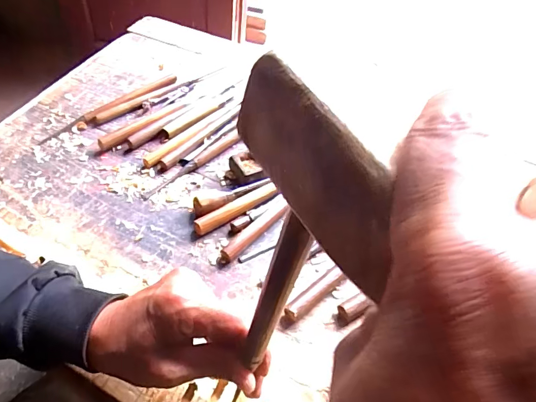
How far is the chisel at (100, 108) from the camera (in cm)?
64.5
